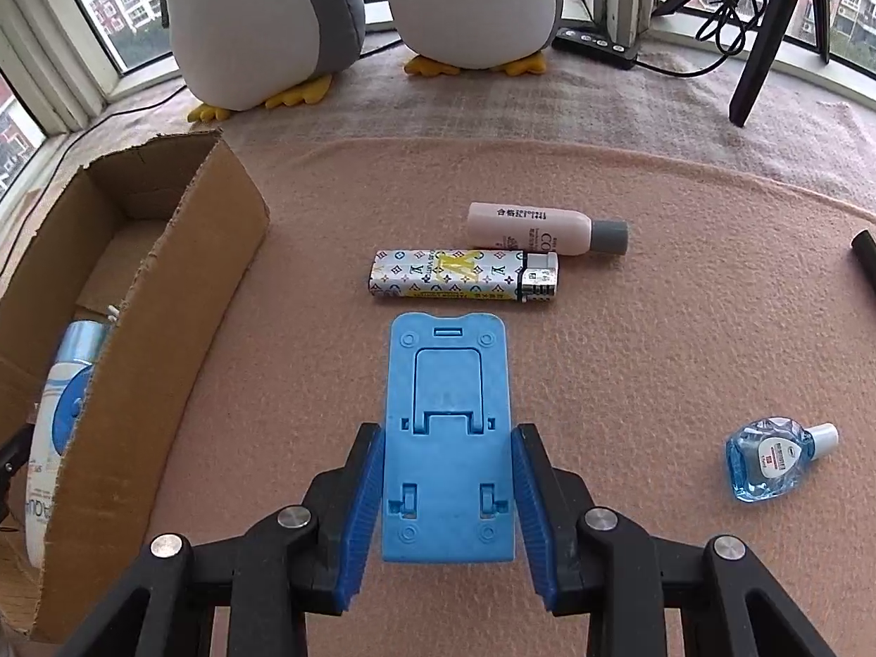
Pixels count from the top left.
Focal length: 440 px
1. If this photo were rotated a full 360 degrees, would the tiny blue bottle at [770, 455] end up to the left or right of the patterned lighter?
right
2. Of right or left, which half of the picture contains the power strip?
right
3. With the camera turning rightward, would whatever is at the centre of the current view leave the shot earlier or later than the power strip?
earlier
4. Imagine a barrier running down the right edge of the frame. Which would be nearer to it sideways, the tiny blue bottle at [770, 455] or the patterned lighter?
the tiny blue bottle
